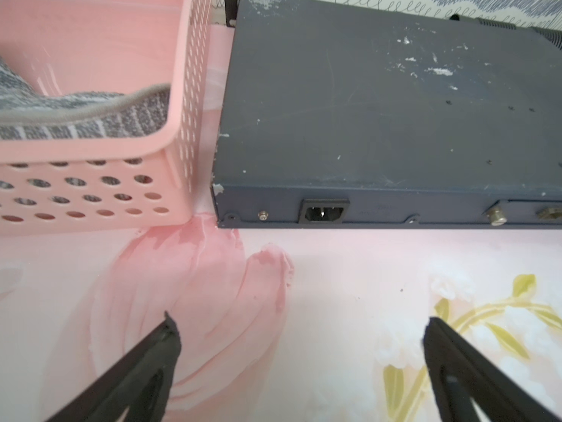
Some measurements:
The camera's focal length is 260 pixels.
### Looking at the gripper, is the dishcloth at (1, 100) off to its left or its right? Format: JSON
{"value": "left"}

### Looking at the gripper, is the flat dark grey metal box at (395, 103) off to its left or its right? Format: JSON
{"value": "right"}

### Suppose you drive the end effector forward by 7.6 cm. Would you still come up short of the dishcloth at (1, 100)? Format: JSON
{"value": true}

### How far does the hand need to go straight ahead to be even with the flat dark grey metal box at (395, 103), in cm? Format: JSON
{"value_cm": 16.6}

